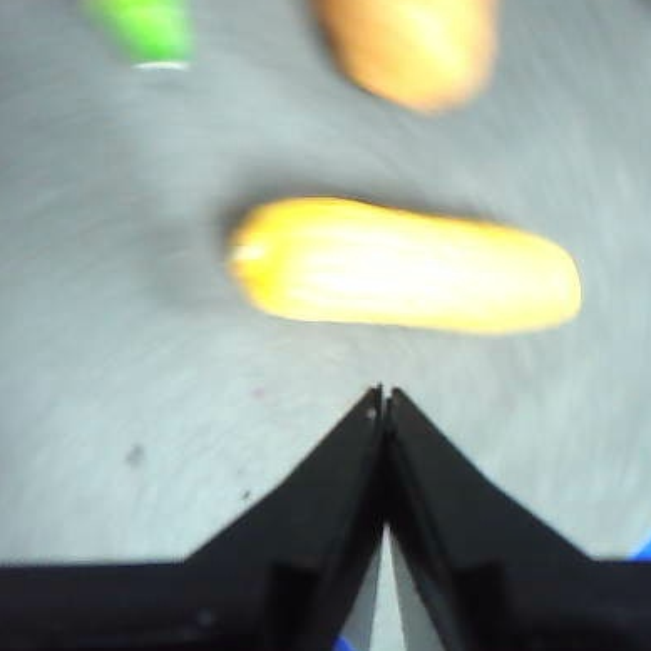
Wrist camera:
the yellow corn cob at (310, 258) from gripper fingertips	11 centimetres.
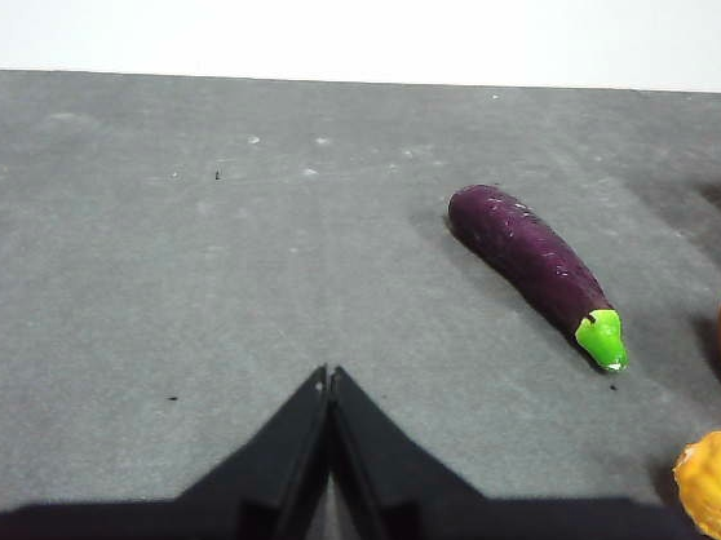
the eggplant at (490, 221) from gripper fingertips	28 centimetres.
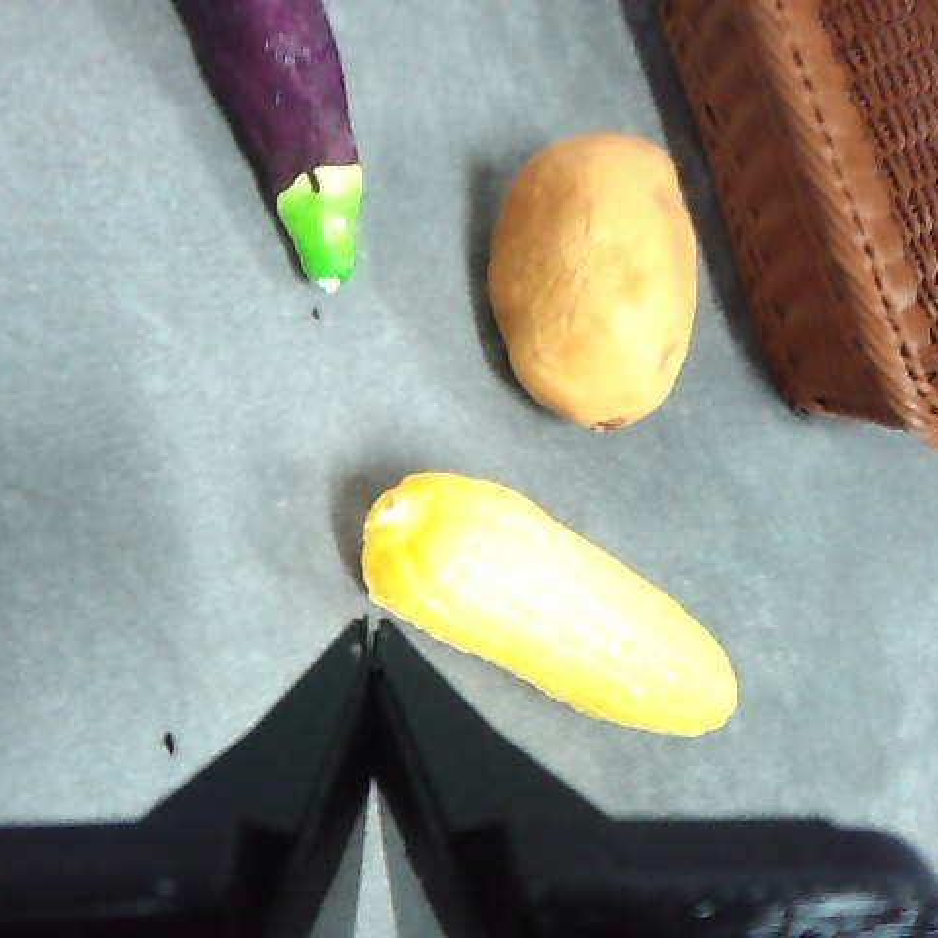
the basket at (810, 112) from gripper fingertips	30 centimetres.
